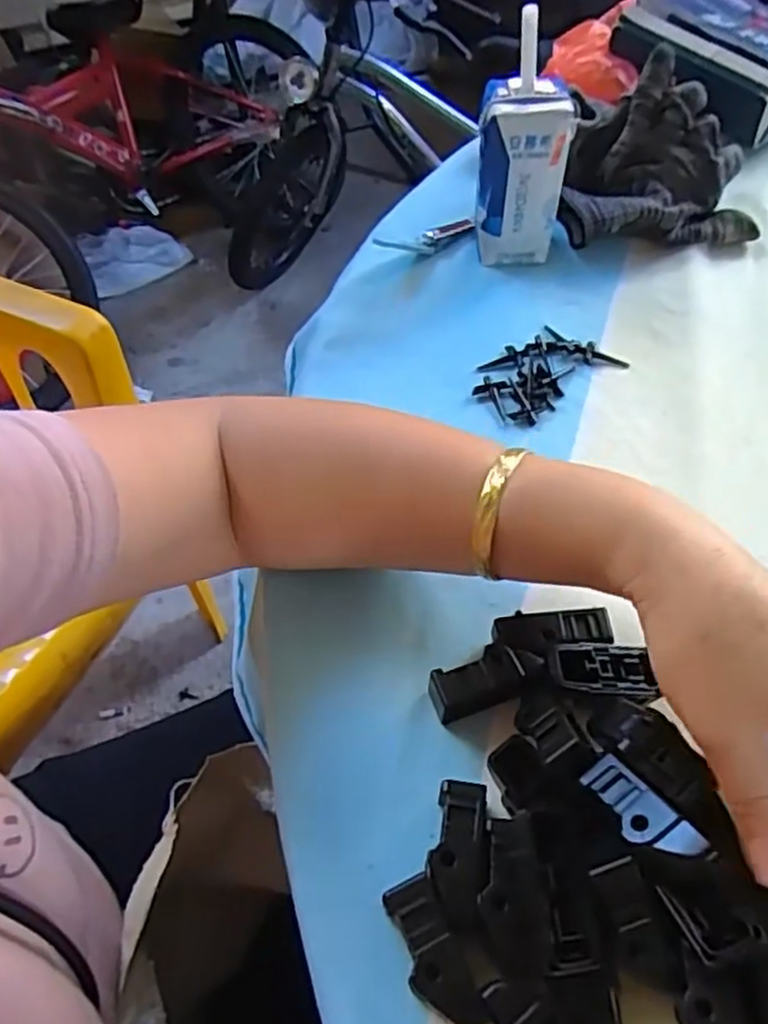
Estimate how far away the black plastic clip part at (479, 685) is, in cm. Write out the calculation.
Opposite edges: (431, 701), (539, 658)
Real size ≈ 5.0 cm
Size in the image = √((539 - 431)² + (701 - 658)²) = 116 px
Focal length ≈ 740 px
Distance from the camera = focal length × real size / size in the image = 740 × 5.0 / 116 = 31.9 cm
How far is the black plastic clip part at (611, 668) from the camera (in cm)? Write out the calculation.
Opposite edges: (550, 662), (654, 676)
Real size ≈ 4.3 cm
Size in the image = √((654 - 550)² + (676 - 662)²) = 105 px
Distance from the camera = focal length × real size / size in the image = 740 × 4.3 / 105 = 30.3 cm
